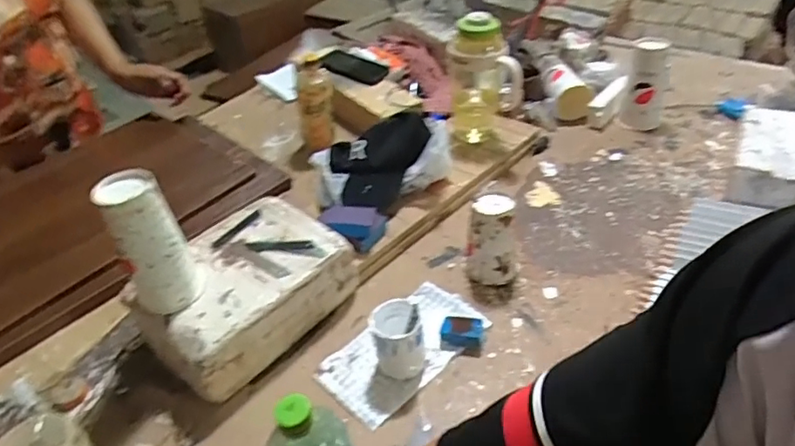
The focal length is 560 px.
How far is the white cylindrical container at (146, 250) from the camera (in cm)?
66.2
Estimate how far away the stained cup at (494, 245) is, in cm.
81.6
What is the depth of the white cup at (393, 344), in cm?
70.1
